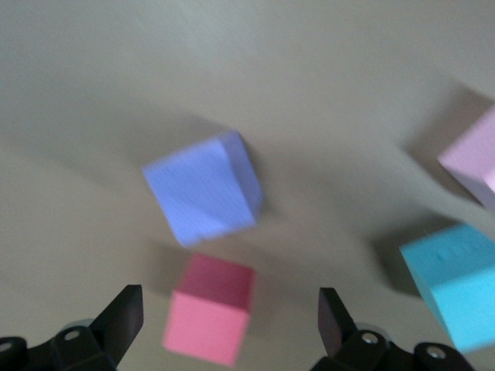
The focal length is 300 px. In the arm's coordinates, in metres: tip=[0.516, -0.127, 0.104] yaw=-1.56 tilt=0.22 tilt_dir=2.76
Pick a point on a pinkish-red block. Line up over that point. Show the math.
Pinkish-red block: at (210, 307)
Going straight down, the gripper lands at: (248, 222)
Gap right in the picture ≈ -0.027 m
Gap up in the picture ≈ -0.048 m
Picture right, in the arm's axes = (cos(yaw), sin(yaw)) = (cos(-1.56), sin(-1.56)) = (0.011, -1.000)
Picture up, in the arm's axes = (-sin(yaw), cos(yaw)) = (1.000, 0.011)
Move = gap right * picture right + gap up * picture up = -0.027 * (0.011, -1.000) + (-0.048) * (1.000, 0.011) = (-0.048, 0.026) m
Goal = tip + move = (0.516, -0.127) + (-0.048, 0.026) = (0.468, -0.101) m
Length of the move = sqrt((-0.048)^2 + 0.026^2) = 0.055 m
Lined up before the move (within 0.02 m)? 0.055 >= 0.02, so no
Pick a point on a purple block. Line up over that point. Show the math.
Purple block: at (205, 187)
Going straight down, the gripper lands at: (248, 222)
Gap right in the picture ≈ -0.022 m
Gap up in the picture ≈ 0.051 m
Picture right, in the arm's axes = (cos(yaw), sin(yaw)) = (cos(-1.56), sin(-1.56)) = (0.011, -1.000)
Picture up, in the arm's axes = (-sin(yaw), cos(yaw)) = (1.000, 0.011)
Move = gap right * picture right + gap up * picture up = -0.022 * (0.011, -1.000) + 0.051 * (1.000, 0.011) = (0.051, 0.023) m
Goal = tip + move = (0.516, -0.127) + (0.051, 0.023) = (0.567, -0.104) m
Length of the move = sqrt(0.051^2 + 0.023^2) = 0.056 m
Lined up before the move (within 0.02 m)? 0.056 >= 0.02, so no
